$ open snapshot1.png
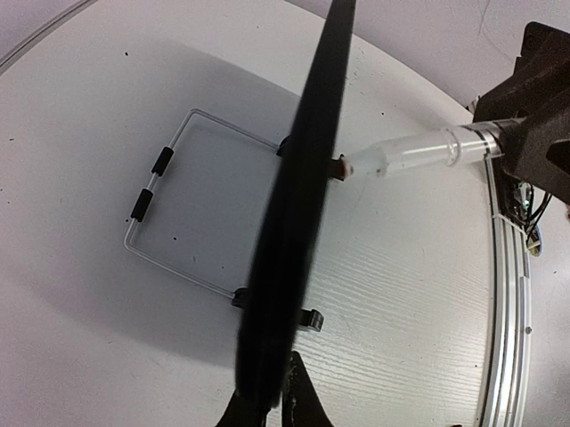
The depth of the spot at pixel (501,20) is 377 millimetres.
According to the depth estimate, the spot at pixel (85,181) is 232 millimetres from the camera.
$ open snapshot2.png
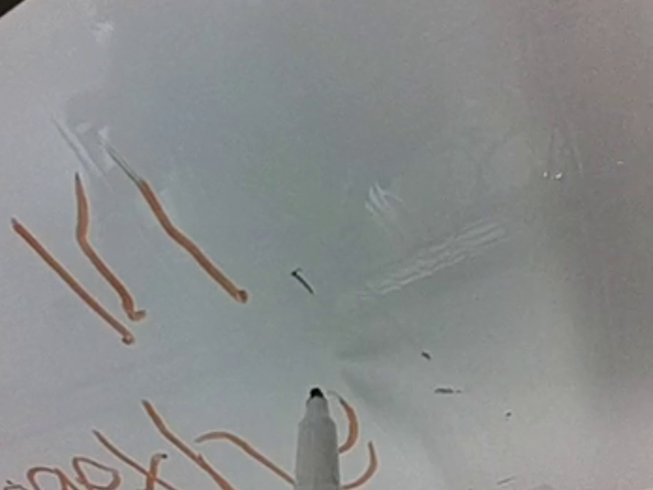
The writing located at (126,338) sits 159 millimetres from the camera.
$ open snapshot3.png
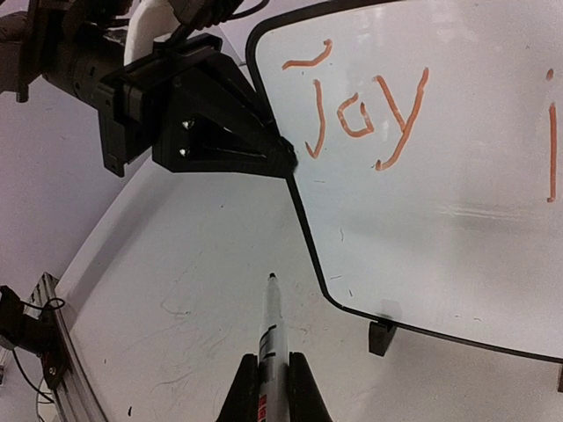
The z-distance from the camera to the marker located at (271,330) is 104 millimetres.
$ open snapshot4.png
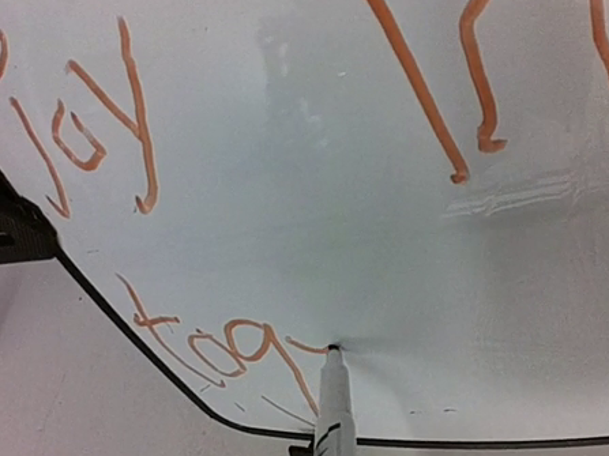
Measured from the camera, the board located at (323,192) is 100 millimetres away.
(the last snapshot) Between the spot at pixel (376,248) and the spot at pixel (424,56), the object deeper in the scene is the spot at pixel (376,248).
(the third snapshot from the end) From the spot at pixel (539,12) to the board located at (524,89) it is 15 millimetres.
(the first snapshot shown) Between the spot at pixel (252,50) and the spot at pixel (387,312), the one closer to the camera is the spot at pixel (387,312).
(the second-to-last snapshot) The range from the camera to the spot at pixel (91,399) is 310 millimetres.
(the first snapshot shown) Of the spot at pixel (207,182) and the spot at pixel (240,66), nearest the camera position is the spot at pixel (207,182).
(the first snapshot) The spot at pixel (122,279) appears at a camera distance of 211 millimetres.
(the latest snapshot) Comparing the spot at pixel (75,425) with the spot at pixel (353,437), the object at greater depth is the spot at pixel (75,425).
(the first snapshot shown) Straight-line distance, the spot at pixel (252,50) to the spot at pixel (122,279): 325 millimetres.
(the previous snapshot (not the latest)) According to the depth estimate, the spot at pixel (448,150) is 109 millimetres from the camera.
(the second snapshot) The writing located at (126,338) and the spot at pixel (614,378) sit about 128 millimetres from each other.
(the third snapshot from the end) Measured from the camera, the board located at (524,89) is 116 millimetres away.
